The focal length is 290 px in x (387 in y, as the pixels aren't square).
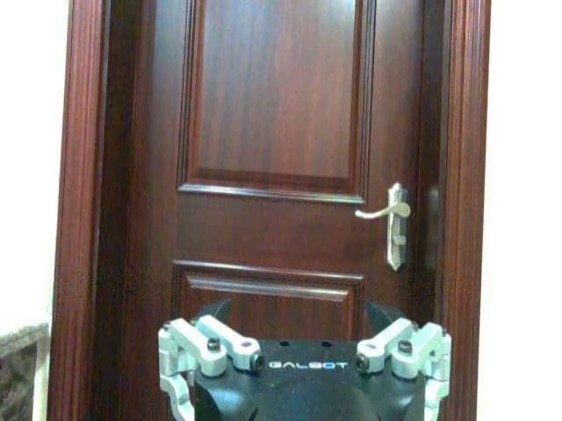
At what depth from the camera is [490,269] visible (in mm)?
552

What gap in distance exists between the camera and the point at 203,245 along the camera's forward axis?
0.674 meters

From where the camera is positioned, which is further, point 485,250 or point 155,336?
point 155,336

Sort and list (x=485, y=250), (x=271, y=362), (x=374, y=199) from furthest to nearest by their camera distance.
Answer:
(x=374, y=199) > (x=485, y=250) > (x=271, y=362)

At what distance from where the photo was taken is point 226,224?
67.3 centimetres

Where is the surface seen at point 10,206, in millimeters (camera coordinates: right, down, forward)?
(-576, -10, 586)

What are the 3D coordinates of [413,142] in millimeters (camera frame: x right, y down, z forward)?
(296, -124, 659)

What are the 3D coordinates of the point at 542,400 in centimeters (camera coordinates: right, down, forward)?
(48.8, 26.9, 54.0)

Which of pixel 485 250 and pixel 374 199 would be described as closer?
pixel 485 250

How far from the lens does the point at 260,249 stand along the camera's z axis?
0.669m

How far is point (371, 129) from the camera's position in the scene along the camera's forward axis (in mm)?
665

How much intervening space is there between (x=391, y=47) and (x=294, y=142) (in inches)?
11.13

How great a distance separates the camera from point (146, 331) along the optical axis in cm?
67.2

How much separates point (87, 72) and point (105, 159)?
135 mm

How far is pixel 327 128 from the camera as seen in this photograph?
0.670m

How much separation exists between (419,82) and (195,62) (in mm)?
535

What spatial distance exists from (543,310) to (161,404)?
828mm

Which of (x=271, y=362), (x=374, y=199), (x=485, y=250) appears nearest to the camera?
(x=271, y=362)

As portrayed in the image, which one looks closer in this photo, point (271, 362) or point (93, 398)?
point (271, 362)

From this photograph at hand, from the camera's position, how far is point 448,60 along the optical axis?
567 millimetres

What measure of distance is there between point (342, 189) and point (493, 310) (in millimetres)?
350

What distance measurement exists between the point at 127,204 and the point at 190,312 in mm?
245

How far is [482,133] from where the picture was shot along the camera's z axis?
0.539 meters
